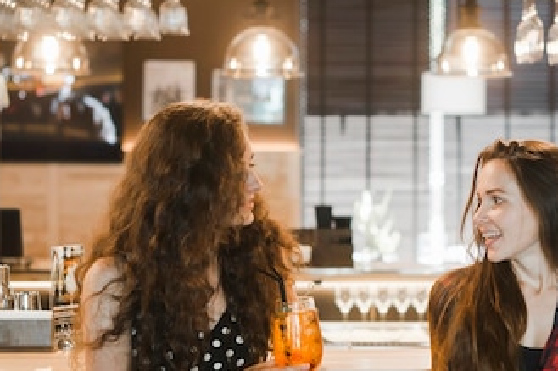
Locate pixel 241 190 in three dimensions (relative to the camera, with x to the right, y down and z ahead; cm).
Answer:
(-8, 1, 282)

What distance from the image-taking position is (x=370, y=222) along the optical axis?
294 inches

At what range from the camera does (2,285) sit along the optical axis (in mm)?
3885

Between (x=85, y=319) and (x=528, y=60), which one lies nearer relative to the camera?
(x=85, y=319)

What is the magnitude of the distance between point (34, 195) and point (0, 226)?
224cm

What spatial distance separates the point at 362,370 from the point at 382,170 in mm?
5706

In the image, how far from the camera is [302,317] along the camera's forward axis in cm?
265

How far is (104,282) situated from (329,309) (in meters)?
3.52

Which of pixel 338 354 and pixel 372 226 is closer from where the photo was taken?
pixel 338 354

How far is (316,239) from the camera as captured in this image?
6.56m

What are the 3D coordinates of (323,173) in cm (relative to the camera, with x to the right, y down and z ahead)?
(29, -8, 910)

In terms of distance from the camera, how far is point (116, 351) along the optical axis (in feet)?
8.94

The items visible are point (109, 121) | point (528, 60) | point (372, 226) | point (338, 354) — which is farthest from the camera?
point (109, 121)

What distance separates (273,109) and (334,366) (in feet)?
17.8

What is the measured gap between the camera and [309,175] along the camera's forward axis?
9.09 m

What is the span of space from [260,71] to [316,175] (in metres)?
3.14

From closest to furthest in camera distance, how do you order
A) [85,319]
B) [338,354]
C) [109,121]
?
[85,319] < [338,354] < [109,121]

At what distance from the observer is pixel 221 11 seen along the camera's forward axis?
8893 millimetres

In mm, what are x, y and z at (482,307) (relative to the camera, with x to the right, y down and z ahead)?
(439, 264, 2966)

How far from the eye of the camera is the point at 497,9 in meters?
9.01

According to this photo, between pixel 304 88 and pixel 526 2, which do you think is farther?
pixel 304 88

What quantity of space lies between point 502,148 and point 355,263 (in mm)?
3721

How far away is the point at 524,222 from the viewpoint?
294 cm
